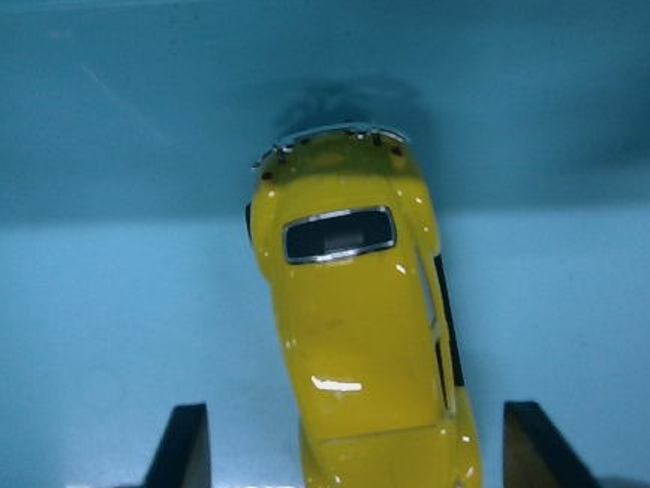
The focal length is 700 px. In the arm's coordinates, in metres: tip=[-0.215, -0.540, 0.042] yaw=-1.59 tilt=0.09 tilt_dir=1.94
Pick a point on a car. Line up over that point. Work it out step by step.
Car: at (363, 349)
Going straight down, the gripper lands at: (354, 424)
Gap right in the image: about 0.003 m
Gap up in the image: about 0.019 m
Image right, in the arm's axes = (cos(yaw), sin(yaw)) = (cos(-1.59), sin(-1.59)) = (-0.019, -1.000)
Image up, in the arm's axes = (-sin(yaw), cos(yaw)) = (1.000, -0.019)
Move = gap right * image right + gap up * image up = 0.003 * (-0.019, -1.000) + 0.019 * (1.000, -0.019) = (0.019, -0.003) m
Target = tip + move = (-0.215, -0.540) + (0.019, -0.003) = (-0.196, -0.543) m
Distance to move = sqrt(0.019^2 + (-0.003)^2) = 0.019 m
Lined up before the move (within 0.02 m)? 0.019 < 0.02, so yes
